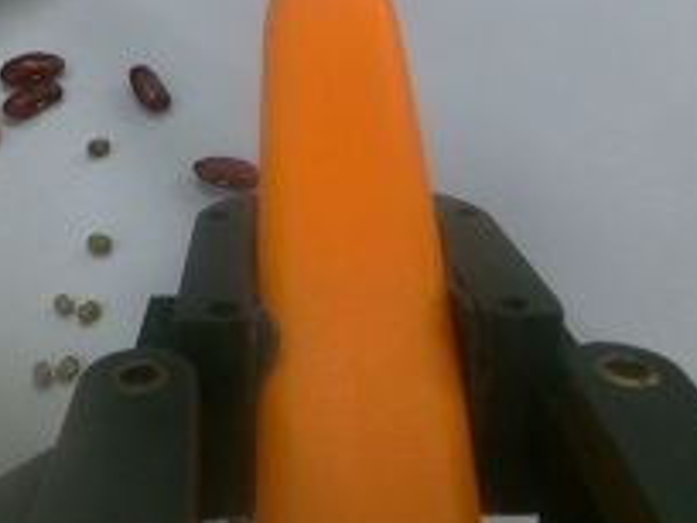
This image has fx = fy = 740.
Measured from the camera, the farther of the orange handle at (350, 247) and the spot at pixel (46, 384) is the spot at pixel (46, 384).
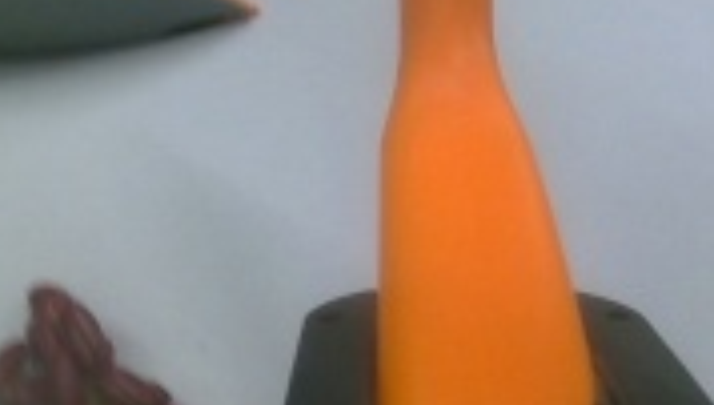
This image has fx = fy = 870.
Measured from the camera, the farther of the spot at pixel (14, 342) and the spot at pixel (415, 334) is the spot at pixel (14, 342).
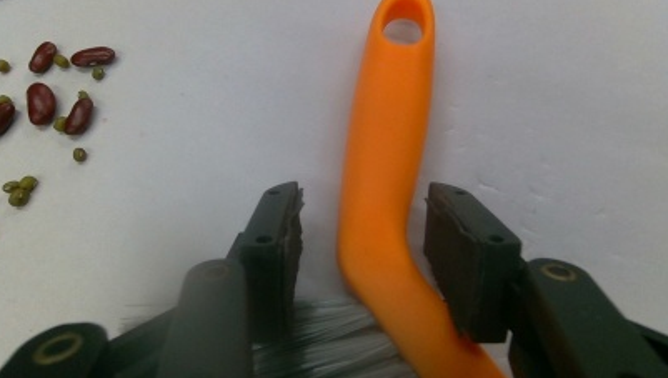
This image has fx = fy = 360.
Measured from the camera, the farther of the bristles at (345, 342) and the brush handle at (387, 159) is the brush handle.
